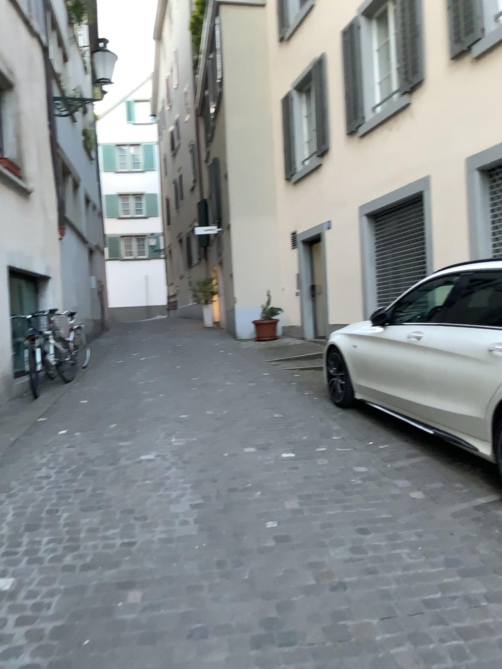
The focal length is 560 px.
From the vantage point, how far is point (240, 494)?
11.6 feet

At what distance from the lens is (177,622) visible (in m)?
2.24

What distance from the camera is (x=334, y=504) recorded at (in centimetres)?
334

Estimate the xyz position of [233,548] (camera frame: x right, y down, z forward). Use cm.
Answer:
(-9, 113, 282)

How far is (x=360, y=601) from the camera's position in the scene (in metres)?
2.36

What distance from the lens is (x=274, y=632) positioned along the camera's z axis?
7.13ft

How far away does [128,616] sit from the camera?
2277mm

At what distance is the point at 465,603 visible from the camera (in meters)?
2.32

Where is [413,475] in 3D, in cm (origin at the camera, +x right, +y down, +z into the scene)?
(110, 100, 374)

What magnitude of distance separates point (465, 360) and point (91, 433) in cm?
319

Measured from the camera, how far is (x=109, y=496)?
351cm

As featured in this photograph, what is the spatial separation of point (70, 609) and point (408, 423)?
2.97 m

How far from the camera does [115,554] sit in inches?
110

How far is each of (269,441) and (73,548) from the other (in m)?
2.08

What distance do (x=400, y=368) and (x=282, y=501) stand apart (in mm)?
1608

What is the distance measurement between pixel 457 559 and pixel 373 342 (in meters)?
2.39

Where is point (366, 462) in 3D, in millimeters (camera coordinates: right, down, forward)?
(843, 983, 4035)
